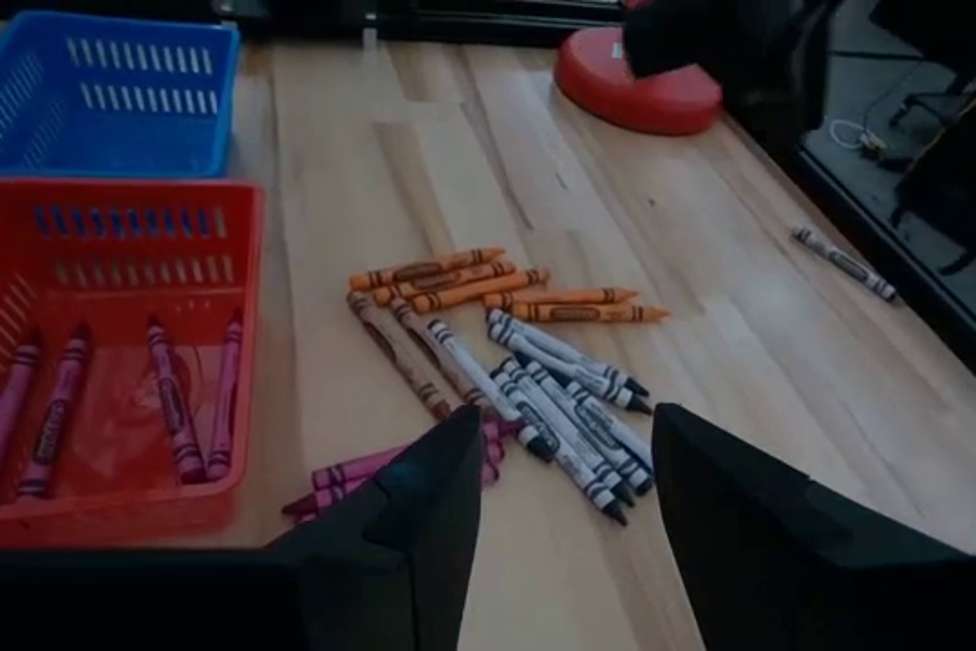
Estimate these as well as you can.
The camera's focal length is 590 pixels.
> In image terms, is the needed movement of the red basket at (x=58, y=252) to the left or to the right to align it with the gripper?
right
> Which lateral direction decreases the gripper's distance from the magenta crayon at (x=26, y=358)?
left
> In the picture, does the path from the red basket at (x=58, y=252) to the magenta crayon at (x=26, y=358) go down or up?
down
